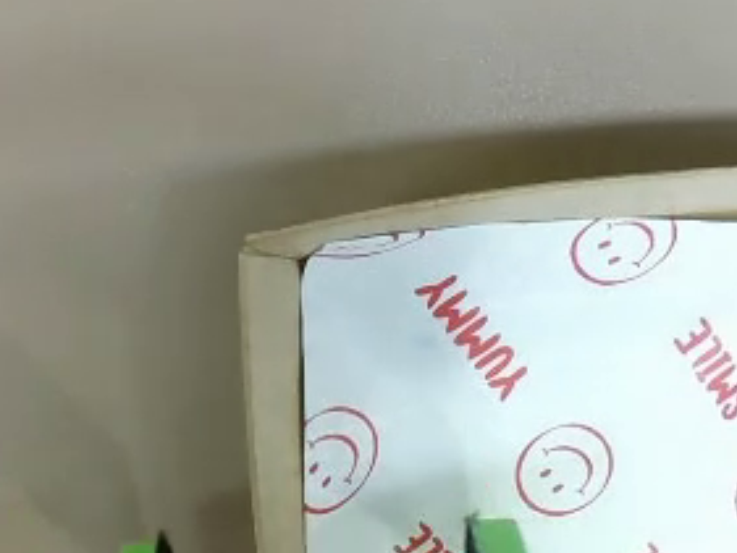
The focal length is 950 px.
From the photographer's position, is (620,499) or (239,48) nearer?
(239,48)

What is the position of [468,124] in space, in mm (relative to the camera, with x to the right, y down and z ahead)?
(16, -24, 150)

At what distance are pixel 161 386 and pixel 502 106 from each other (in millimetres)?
72

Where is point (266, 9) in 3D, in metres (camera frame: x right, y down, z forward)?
(-0.016, -0.041, 0.142)

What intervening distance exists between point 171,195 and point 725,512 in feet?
0.385

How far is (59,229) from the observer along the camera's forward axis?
146 mm

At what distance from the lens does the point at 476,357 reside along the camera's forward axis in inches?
6.04

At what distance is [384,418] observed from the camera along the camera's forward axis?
0.503 ft

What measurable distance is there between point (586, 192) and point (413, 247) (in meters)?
0.028

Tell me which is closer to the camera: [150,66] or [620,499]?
[150,66]

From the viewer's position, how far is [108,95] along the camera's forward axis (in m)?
0.142

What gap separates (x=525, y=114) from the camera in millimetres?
150

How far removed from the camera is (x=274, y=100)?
0.146m

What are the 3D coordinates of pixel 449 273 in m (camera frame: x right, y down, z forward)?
(0.013, 0.000, 0.148)

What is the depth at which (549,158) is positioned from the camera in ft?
0.500

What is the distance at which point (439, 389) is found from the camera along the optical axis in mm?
154

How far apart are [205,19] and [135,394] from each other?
6.2 cm

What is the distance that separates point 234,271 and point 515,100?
2.07 inches

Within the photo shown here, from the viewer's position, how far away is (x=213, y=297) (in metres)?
0.151
